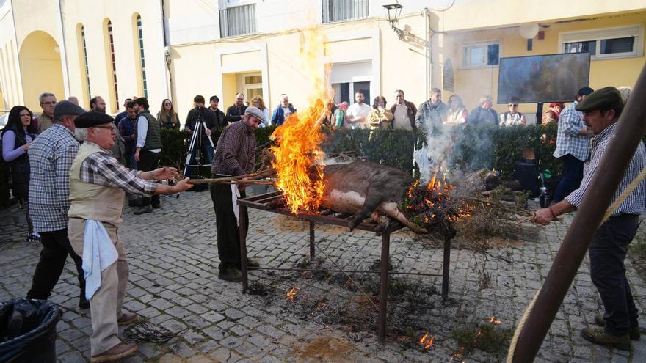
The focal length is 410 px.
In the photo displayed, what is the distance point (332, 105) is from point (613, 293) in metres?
8.57

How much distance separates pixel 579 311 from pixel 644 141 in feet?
17.4

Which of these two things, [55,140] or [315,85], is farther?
[315,85]

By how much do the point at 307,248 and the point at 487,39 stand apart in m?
10.5

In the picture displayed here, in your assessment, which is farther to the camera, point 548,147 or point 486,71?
point 486,71

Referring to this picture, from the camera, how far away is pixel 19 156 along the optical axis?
6.82 m

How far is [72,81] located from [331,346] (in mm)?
25300

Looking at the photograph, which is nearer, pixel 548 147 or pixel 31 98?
pixel 548 147

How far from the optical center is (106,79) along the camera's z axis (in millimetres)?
22031

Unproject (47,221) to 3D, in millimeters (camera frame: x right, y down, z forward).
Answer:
(-2867, 412, 4285)

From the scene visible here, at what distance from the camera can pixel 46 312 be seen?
136 inches

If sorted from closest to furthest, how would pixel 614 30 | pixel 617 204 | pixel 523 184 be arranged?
pixel 617 204
pixel 523 184
pixel 614 30

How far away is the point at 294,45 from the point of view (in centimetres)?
1574

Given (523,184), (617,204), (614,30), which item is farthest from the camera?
(614,30)

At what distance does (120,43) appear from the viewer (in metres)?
20.9

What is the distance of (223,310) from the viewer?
469 centimetres

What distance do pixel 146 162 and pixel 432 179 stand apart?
280 inches

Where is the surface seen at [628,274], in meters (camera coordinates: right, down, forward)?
(3.89, 1.19, 5.24)

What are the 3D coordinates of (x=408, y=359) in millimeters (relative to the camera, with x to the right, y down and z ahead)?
(759, 1583, 3656)

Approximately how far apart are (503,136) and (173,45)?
15.5m

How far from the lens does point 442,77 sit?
13250 millimetres

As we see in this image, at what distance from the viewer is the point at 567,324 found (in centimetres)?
414

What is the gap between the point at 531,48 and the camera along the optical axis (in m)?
13.1
